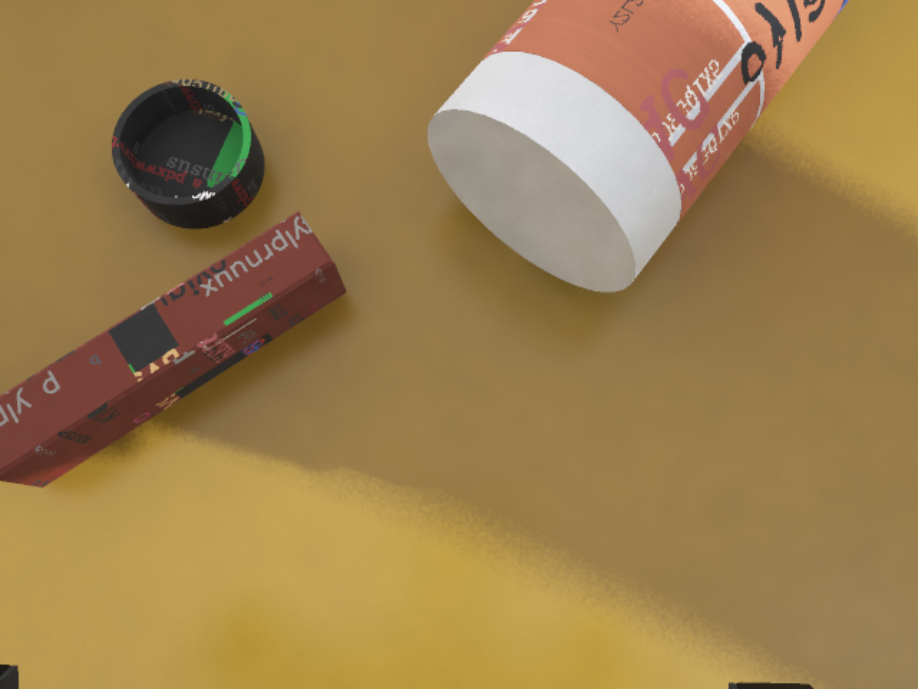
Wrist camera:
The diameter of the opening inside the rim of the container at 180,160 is 2.7 centimetres.
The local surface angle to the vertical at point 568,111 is 89 deg.
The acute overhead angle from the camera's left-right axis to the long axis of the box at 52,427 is 35 deg.
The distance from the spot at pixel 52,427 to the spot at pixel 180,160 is 6.8 centimetres.
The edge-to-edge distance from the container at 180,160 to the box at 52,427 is 1.6 centimetres.
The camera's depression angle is 75 deg.
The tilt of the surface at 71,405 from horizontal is 0 deg.
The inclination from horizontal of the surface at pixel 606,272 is 90 deg.
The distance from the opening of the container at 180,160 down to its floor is 1.0 centimetres.
